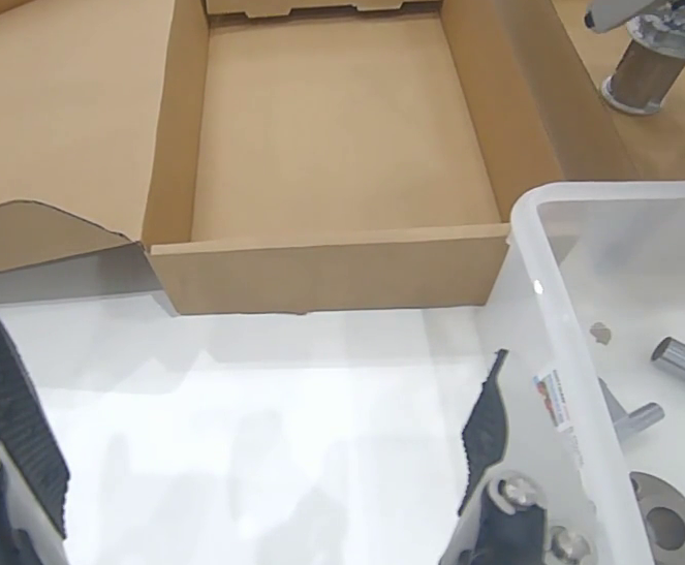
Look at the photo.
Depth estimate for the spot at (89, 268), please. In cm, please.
approx. 30.0 centimetres
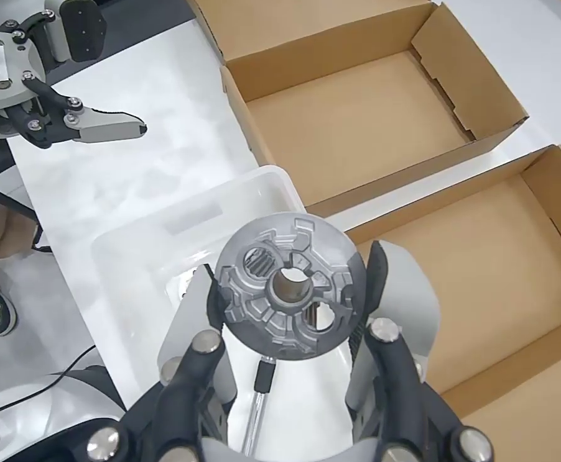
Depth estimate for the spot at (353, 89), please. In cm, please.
approx. 44.1 centimetres
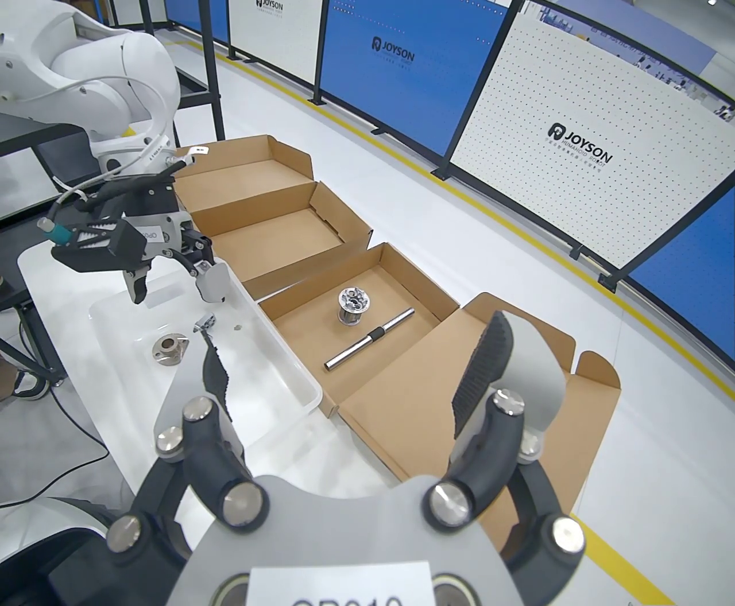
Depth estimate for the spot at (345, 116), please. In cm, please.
approx. 223.8 centimetres
